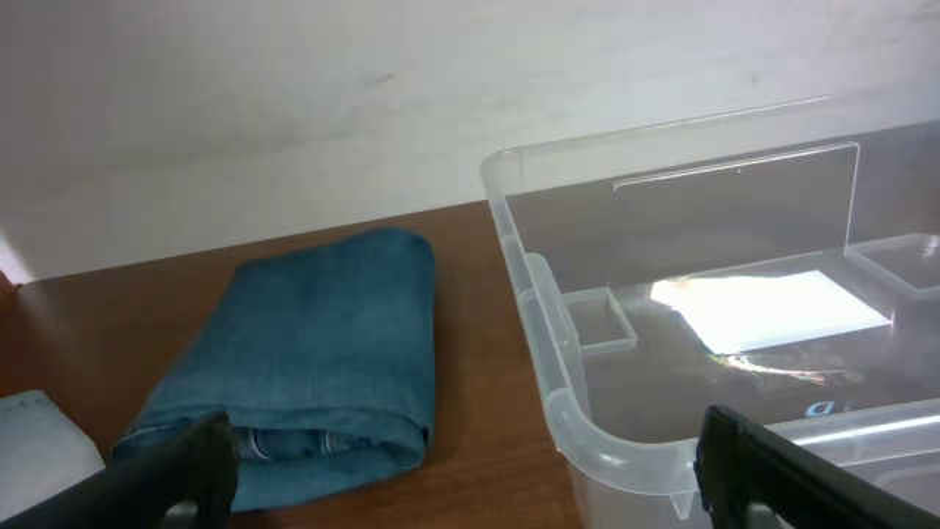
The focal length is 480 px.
In the photo, the blue garment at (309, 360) is found to the left of the gripper.
The off-center distance of the container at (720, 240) from the gripper centerline is 20.6 centimeters to the right.
The container is at a depth of 39.2 centimeters.
